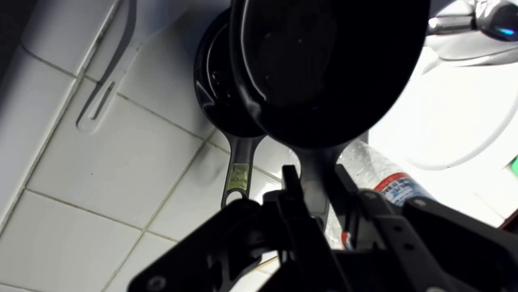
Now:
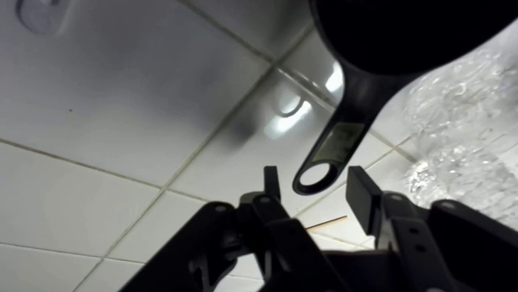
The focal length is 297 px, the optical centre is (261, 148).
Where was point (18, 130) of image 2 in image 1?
[59, 188]
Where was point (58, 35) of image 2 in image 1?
[93, 133]
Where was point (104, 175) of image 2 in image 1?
[105, 220]
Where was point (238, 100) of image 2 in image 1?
[187, 162]
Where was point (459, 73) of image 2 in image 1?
hidden
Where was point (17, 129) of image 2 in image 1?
[59, 188]
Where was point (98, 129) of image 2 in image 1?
[106, 186]
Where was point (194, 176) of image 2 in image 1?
[164, 219]
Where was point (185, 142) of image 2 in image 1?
[157, 192]
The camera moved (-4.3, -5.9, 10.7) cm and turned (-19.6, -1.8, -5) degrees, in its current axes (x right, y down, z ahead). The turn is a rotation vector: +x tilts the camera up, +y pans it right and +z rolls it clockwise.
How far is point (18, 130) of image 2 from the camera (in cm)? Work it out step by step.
Match in image 1: (59, 188)
Lens distortion: small
With the camera's turn undone = (59, 188) rotated by (19.6, 1.8, 5) degrees = (70, 68)
Parallax in y = 68 - 130 = -62 px
Pixels from centre = 68 - 148 = -80 px
Depth = (focal length · move down - pixels from centre · move ahead) / parallax = (297 · (-5.9) - (-80) · 10.7) / (-62) = (-1752.3 - (-856)) / (-62) = -896.3 / (-62) = 14.5 cm
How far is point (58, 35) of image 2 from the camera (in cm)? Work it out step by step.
Match in image 1: (93, 133)
Lens distortion: small
With the camera's turn undone = (93, 133) rotated by (19.6, 1.8, 5) degrees = (98, 10)
Parallax in x = 98 - 58 = 40 px
Pixels from centre = 98 - 261 = -163 px
Depth = (focal length · move right - pixels from centre · move ahead) / parallax = (297 · (-4.3) - (-163) · 10.7) / 40 = (-1277.1 - (-1744.1)) / 40 = 467 / 40 = 11.7 cm
